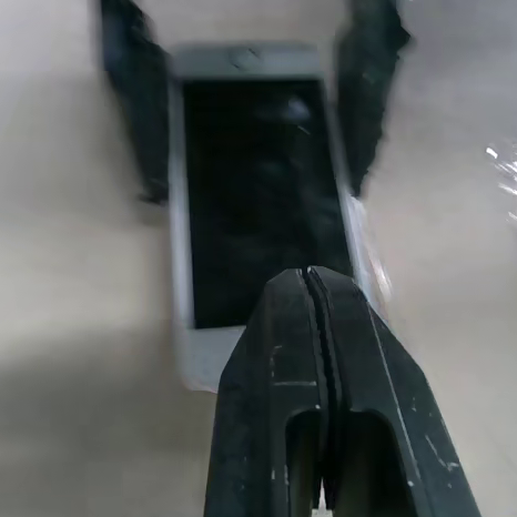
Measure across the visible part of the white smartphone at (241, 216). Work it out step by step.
Physical size ≈ 5.5 cm
Endpoints: (171, 219), (355, 212)
Apparent size = √((355 − 171)² + (219 − 212)²) = 184 px
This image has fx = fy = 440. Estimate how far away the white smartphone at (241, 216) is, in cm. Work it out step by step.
Depth = focal length × physical size ÷ apparent size = 440 × 5.5 ÷ 184 = 13.2 cm
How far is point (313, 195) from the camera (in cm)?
13.2
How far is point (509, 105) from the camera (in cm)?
17.3
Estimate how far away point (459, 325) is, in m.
0.130
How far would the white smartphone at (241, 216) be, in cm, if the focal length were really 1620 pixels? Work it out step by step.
Depth = focal length × physical size ÷ apparent size = 1620 × 5.5 ÷ 184 = 48.4 cm
